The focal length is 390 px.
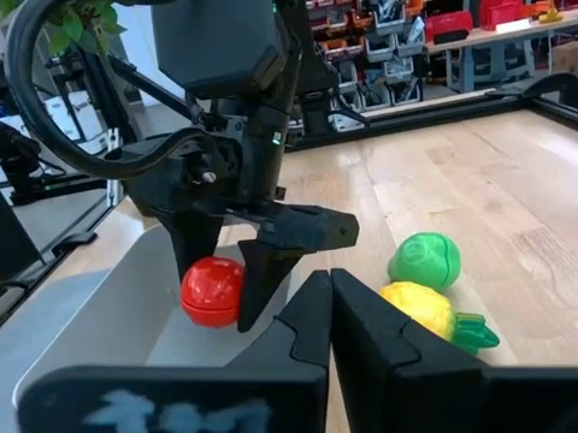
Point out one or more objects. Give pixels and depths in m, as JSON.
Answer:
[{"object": "green produce", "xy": [425, 260], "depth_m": 0.309}]

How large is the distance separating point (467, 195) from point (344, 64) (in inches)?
81.47

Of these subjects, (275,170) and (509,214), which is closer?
(275,170)

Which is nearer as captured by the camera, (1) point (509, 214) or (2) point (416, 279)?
(2) point (416, 279)

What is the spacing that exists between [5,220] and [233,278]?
8.886 feet

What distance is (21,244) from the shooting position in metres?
2.466

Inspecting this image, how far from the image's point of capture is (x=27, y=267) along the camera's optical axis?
8.188 ft

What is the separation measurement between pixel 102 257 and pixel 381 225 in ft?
1.189

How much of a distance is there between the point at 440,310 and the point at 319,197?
301 mm

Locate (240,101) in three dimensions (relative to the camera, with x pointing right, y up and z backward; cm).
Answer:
(-3.1, 7.3, -24.8)

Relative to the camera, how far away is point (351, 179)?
22.74 inches

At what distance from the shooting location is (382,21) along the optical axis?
2150mm

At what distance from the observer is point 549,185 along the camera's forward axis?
1.467 feet

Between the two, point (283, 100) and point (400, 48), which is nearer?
point (283, 100)

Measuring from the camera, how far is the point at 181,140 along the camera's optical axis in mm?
213

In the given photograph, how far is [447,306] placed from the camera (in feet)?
0.885

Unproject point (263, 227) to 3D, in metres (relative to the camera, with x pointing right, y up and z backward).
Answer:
(-0.016, -0.007, -0.250)

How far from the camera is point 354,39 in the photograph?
2.264 m
